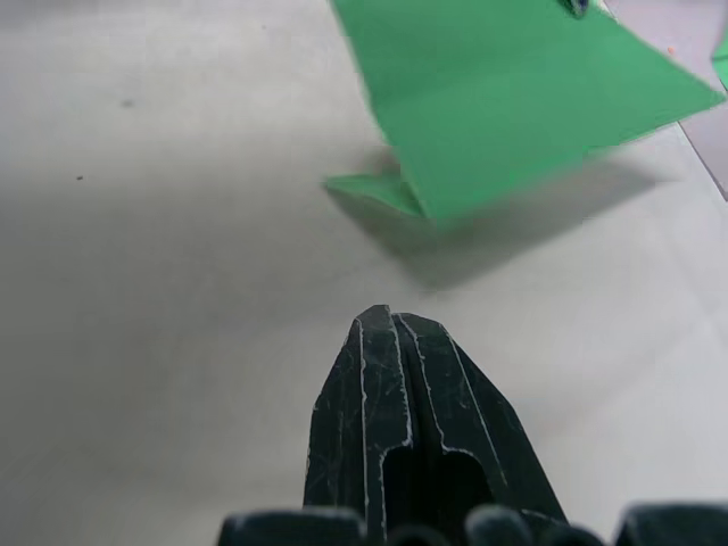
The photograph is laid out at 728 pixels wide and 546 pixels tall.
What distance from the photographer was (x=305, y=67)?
19.4 centimetres

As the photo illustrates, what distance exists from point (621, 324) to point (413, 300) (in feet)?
0.302

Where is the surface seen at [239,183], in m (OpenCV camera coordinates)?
(-0.047, -0.033, 0.169)

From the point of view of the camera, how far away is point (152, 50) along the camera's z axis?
0.180m

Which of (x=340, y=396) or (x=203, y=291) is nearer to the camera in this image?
(x=340, y=396)

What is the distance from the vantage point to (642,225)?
0.207m

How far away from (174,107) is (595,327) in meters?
0.191

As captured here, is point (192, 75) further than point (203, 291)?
Yes

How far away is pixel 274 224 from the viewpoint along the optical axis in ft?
0.547

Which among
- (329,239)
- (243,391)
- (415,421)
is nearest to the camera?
(415,421)

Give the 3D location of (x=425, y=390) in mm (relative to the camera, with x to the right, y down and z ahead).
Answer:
(9, 18, 66)

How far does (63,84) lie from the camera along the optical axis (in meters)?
0.166

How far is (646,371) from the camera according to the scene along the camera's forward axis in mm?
180

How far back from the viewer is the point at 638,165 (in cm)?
22.1

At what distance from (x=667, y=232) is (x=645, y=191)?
0.022 meters

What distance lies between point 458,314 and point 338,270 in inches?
1.91

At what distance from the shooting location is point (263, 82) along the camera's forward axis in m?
0.187

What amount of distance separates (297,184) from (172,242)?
2.01 inches

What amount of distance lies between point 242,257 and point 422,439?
0.377ft

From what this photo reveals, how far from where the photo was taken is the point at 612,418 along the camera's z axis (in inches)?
6.62

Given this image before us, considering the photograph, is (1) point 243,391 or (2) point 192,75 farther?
(2) point 192,75

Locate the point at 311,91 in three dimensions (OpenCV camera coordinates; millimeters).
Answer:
(-23, -76, 190)

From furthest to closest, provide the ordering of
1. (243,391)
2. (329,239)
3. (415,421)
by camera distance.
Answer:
(329,239), (243,391), (415,421)
